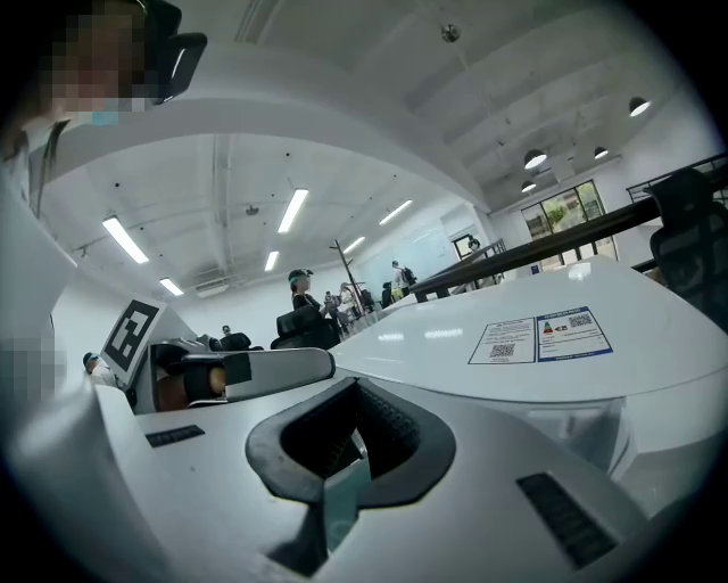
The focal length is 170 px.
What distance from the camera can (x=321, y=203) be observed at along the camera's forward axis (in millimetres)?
3734

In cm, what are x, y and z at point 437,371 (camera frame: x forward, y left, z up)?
(11.8, -5.7, -6.1)

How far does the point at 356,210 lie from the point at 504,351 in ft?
16.55

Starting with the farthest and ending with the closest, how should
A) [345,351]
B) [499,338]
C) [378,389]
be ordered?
[345,351]
[499,338]
[378,389]

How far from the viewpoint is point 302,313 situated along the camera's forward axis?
1.23m

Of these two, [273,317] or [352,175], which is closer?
[352,175]

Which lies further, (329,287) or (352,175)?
(329,287)

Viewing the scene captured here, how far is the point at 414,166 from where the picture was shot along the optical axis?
1619mm

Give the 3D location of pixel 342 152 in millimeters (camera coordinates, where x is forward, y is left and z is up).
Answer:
(2601, 354, 2554)

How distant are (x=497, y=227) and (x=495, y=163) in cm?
187.5

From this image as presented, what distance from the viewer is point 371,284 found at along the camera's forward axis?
5.24 m

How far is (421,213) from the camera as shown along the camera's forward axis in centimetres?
474.7

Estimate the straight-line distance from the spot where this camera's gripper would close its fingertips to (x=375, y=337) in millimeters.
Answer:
181

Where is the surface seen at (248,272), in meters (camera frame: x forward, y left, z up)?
(4.602, 3.427, 0.595)

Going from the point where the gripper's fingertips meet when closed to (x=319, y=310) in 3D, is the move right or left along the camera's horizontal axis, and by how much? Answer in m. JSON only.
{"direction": "left", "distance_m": 0.333}

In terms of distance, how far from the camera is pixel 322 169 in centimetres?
281.9

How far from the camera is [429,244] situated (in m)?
4.71

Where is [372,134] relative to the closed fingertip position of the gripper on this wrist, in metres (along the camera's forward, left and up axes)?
(0.940, -0.085, 1.266)

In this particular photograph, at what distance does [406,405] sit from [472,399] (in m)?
0.04

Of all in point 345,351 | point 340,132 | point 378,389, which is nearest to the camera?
point 378,389

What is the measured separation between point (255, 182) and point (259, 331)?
3.86 metres

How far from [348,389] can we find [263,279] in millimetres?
5701

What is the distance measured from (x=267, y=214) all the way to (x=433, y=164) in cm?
336.7

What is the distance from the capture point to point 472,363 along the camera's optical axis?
106mm

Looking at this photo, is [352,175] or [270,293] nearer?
[352,175]

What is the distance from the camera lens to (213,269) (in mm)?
3937

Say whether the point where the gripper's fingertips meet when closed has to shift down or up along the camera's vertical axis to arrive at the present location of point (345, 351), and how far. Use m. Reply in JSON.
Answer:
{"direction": "down", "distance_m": 0.043}
